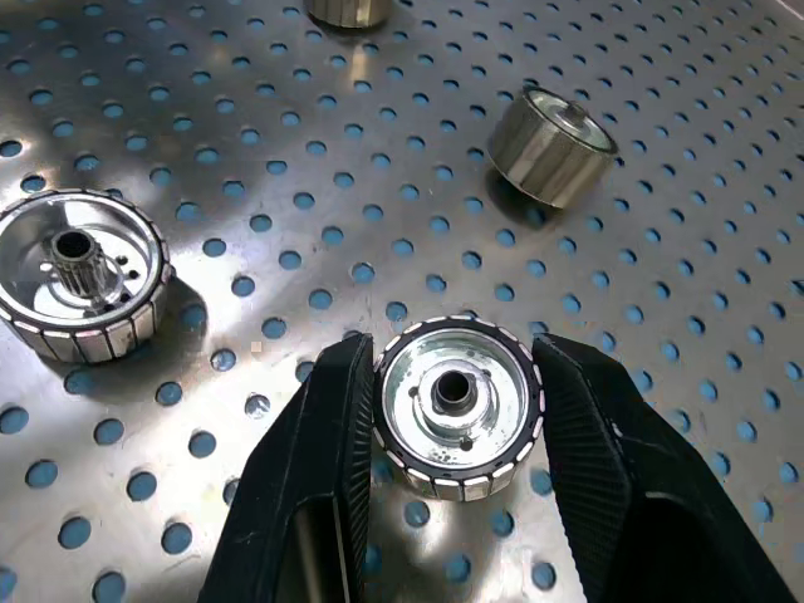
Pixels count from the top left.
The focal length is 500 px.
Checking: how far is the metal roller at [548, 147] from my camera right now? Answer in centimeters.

The metal roller at [548, 147] sits about 14.8 centimeters away.

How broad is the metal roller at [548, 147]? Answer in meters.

Just about 0.036 meters.

